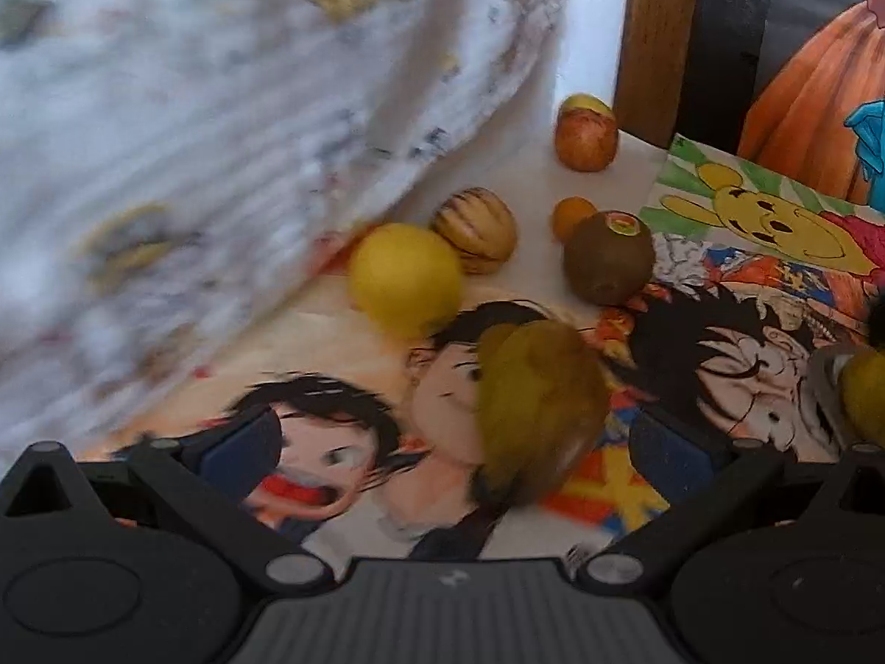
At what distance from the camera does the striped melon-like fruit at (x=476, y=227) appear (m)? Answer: 0.309 meters
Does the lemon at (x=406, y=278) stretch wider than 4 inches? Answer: no
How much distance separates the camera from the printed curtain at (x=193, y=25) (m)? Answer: 0.133 meters
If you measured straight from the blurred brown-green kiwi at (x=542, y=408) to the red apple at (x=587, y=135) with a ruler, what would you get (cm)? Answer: 35.3 centimeters
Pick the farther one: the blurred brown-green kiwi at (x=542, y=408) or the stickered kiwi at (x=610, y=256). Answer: the stickered kiwi
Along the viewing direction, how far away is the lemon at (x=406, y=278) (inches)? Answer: 9.9 inches
